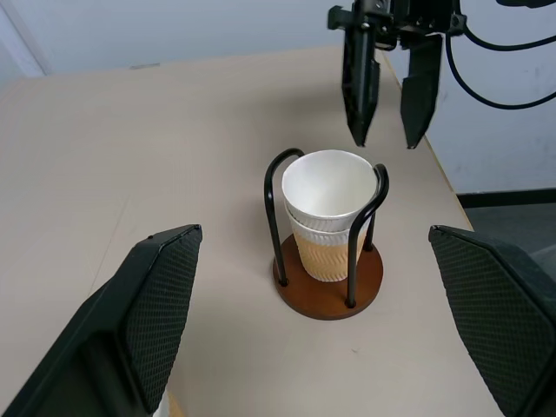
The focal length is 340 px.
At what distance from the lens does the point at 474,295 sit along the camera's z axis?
0.080 meters

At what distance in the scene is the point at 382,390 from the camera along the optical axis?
0.267 metres

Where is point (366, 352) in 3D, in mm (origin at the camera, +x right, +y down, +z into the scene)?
(74, 121, 287)

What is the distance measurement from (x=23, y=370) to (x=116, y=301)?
13.70 inches

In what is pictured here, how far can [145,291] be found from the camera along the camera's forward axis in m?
0.066

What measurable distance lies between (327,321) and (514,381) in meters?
0.250

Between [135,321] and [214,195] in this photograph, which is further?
[214,195]

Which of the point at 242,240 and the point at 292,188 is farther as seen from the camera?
the point at 242,240

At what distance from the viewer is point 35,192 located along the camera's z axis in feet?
1.563

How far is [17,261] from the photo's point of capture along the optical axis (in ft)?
1.304

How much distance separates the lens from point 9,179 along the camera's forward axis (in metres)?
0.504

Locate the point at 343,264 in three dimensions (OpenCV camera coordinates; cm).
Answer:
(5.6, 4.7, 29.3)

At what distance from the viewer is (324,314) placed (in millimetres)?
302

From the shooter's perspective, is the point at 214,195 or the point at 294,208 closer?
the point at 294,208

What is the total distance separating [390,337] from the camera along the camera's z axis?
293 millimetres

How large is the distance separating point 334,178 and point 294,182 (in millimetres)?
35

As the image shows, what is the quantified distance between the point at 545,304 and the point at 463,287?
0.081 feet

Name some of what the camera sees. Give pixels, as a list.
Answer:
- black wire cup holder [353, 261]
